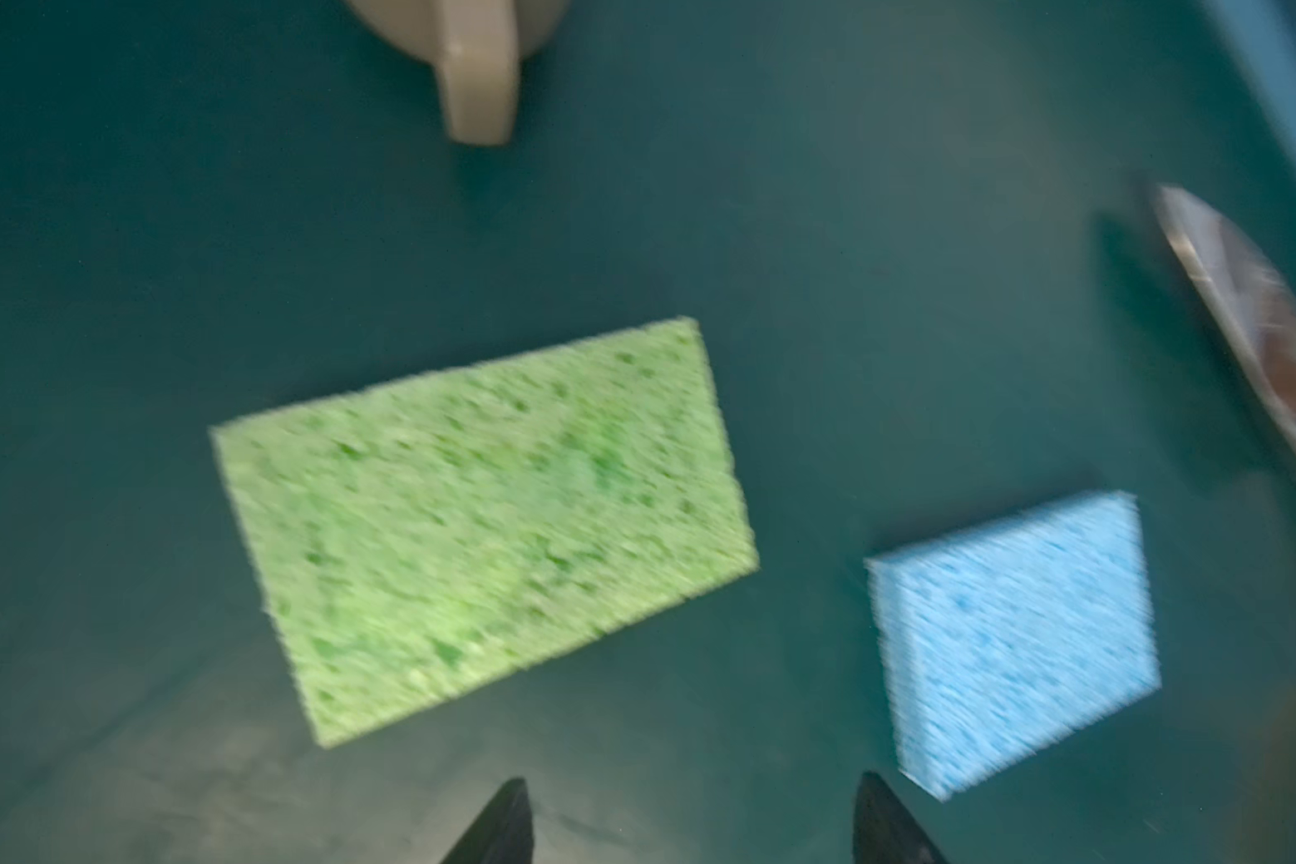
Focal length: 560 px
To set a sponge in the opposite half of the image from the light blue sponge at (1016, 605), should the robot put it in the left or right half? Left
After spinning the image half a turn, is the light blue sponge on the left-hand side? Yes
